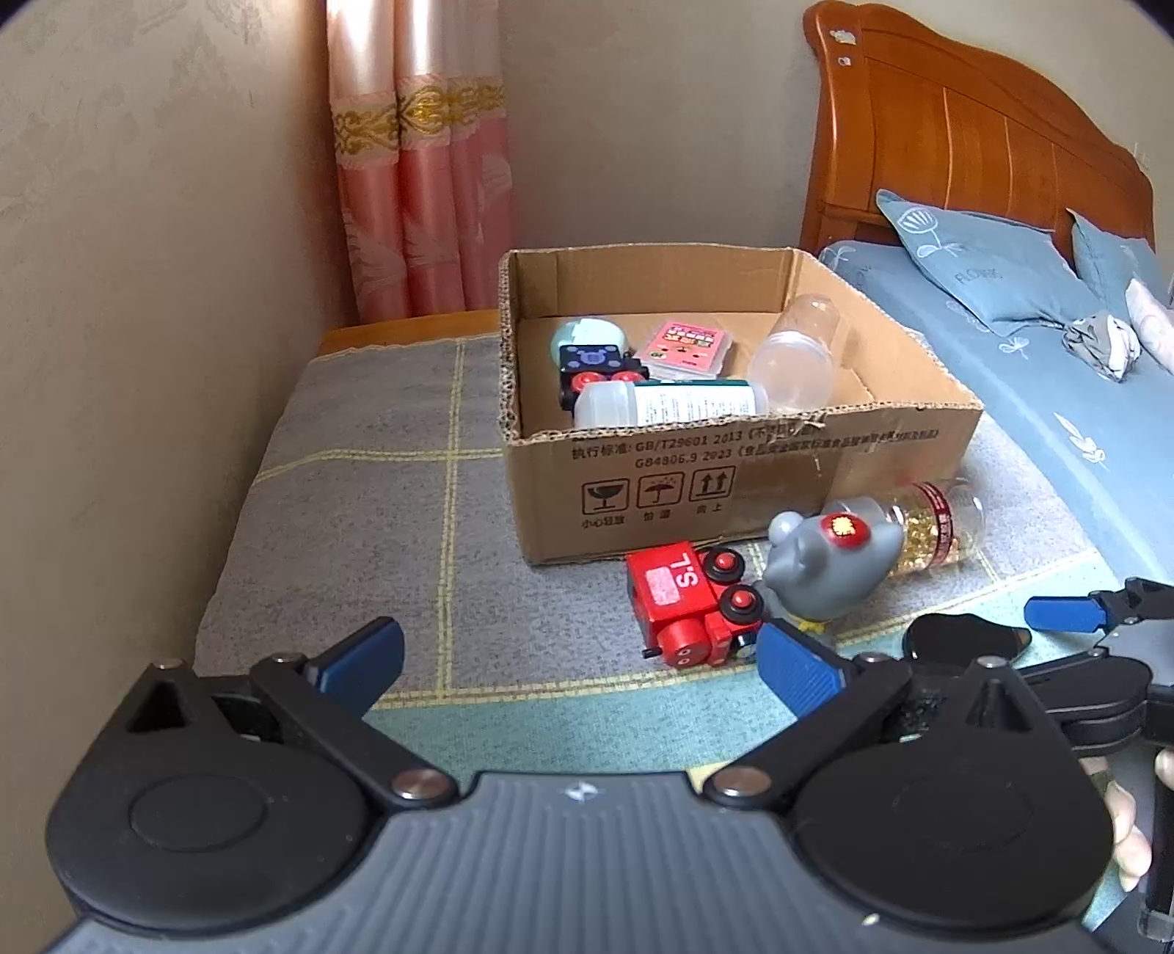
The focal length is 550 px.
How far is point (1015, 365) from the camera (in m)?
0.683
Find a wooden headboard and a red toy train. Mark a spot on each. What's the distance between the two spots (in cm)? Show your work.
Wooden headboard: at (927, 117), depth ≈ 87.7 cm
Red toy train: at (695, 607), depth ≈ 21.4 cm
Gap across the image ≈ 123.0 cm
Depth gap = 87.7 − 21.4 = 66.3 cm
Straight-line distance = √(gap across the image² + depth gap²) = √(123.0² + 66.3²) = 139.7 cm
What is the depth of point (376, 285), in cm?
53.3
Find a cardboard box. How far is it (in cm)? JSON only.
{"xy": [899, 422], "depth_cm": 23.1}
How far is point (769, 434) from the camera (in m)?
0.225
